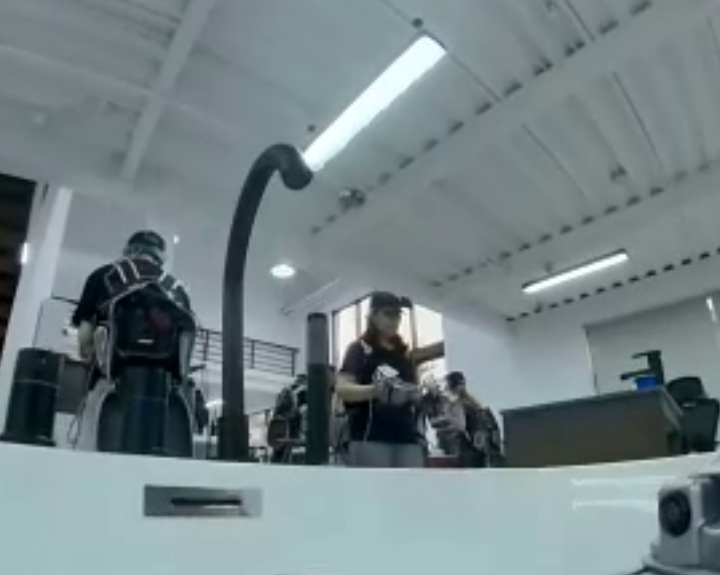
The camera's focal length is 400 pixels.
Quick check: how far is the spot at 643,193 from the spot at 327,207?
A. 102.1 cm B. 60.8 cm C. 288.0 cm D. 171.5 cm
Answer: C
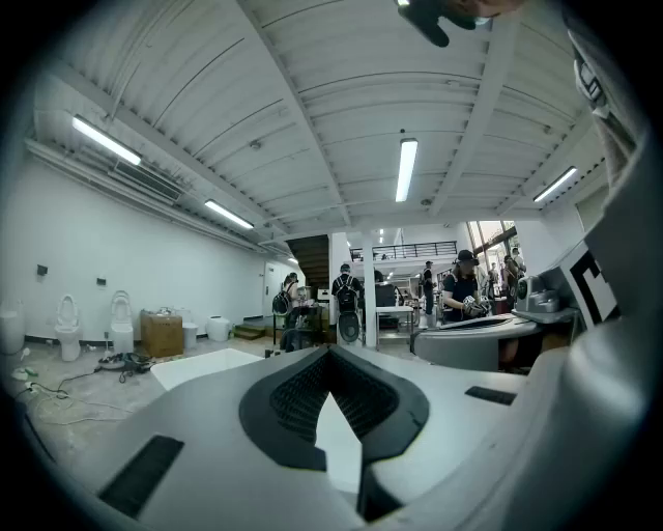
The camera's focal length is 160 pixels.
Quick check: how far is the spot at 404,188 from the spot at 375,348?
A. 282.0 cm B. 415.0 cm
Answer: A
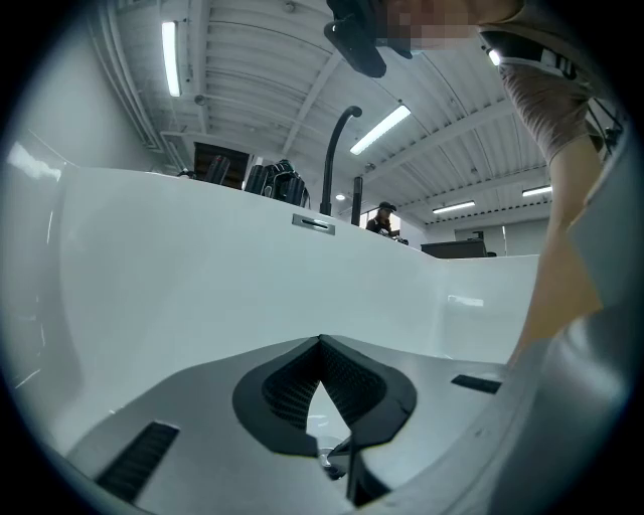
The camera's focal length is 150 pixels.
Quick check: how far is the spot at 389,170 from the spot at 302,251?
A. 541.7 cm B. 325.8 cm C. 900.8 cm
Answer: B
